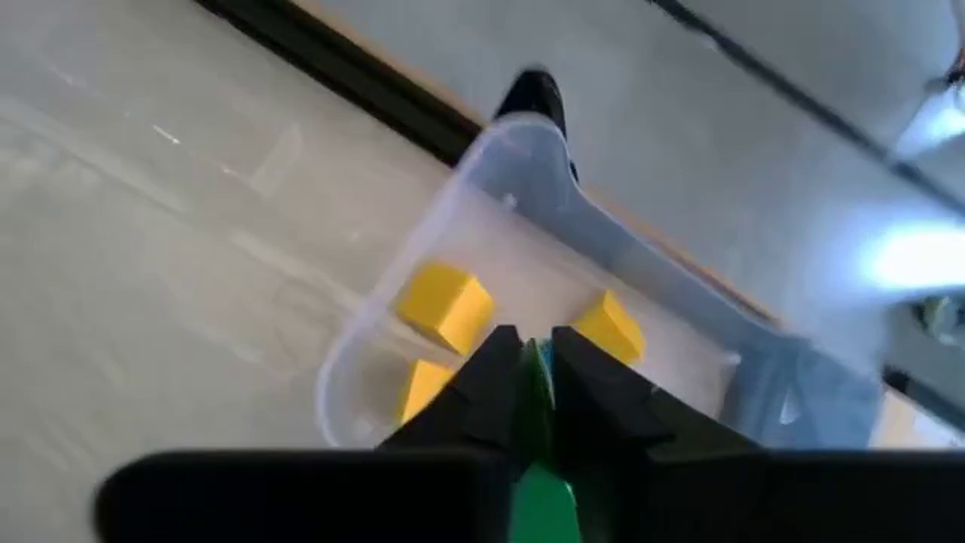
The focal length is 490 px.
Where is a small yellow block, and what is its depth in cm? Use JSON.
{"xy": [447, 303], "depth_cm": 22.5}
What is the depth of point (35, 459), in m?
0.19
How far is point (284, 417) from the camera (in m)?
0.22
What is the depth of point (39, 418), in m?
0.20
